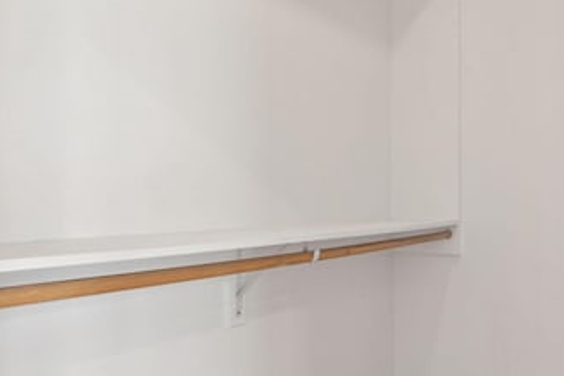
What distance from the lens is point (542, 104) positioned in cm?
164

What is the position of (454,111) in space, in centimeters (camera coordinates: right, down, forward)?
(73, -32, 188)

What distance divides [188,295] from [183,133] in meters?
0.41

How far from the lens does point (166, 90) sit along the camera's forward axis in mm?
1240

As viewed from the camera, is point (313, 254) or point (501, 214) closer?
point (313, 254)

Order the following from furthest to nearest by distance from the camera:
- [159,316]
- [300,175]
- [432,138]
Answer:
[432,138] > [300,175] > [159,316]

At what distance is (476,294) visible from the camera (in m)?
1.81

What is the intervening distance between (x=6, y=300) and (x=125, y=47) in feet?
2.00

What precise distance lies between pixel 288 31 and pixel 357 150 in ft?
1.79

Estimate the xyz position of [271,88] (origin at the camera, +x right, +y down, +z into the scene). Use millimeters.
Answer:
(-16, -304, 1499)

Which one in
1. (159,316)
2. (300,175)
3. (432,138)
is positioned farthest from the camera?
(432,138)

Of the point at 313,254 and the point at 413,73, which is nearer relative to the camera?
the point at 313,254

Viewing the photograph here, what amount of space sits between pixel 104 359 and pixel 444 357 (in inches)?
53.5

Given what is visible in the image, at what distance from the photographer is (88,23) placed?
1.11 meters

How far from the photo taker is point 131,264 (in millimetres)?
1065

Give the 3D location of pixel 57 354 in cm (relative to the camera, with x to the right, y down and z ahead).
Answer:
(-43, 34, 106)

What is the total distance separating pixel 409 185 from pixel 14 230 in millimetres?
1458

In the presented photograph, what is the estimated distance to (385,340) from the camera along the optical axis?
2021 millimetres

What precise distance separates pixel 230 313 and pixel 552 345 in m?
1.18

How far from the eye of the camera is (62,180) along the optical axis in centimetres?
107

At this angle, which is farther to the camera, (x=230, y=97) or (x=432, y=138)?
(x=432, y=138)

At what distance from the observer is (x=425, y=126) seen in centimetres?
197

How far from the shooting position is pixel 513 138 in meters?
1.72
